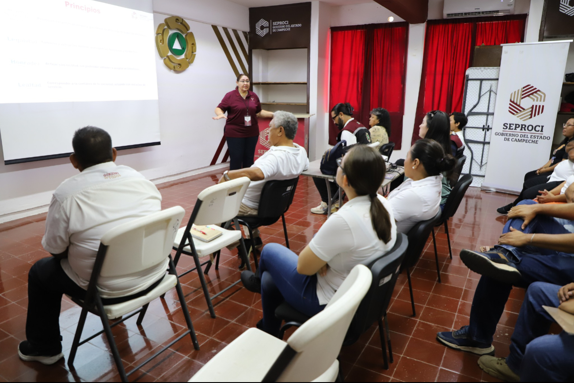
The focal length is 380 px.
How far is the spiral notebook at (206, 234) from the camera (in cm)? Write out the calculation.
Edges: (193, 224), (220, 235)
Real size ≈ 20.0 cm
Apparent size = √((220 − 193)² + (235 − 224)²) = 29 px
Distance = focal length × real size ÷ apparent size = 380 × 20.0 ÷ 29 = 262.1 cm
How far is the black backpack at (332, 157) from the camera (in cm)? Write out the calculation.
Edges: (341, 140), (326, 174)
Real size ≈ 37.0 cm
Apparent size = √((341 − 326)² + (174 − 140)²) = 37 px
Distance = focal length × real size ÷ apparent size = 380 × 37.0 ÷ 37 = 380.0 cm
